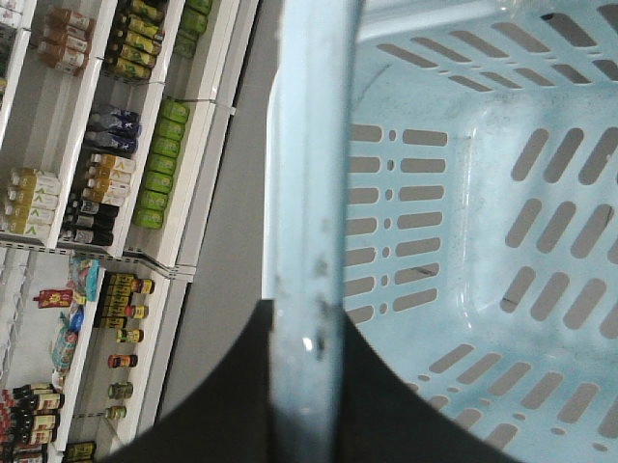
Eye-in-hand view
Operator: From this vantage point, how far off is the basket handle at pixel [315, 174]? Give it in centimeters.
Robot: 8.2 centimeters
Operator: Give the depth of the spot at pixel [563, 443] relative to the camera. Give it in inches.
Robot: 8.7 inches
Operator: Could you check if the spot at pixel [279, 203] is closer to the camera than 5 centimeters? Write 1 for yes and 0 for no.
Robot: 0
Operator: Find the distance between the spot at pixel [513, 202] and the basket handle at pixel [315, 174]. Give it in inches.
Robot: 9.8 inches
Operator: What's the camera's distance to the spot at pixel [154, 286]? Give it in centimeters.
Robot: 254.2 centimeters
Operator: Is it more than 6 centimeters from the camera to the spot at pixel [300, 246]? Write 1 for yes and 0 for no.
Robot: 1
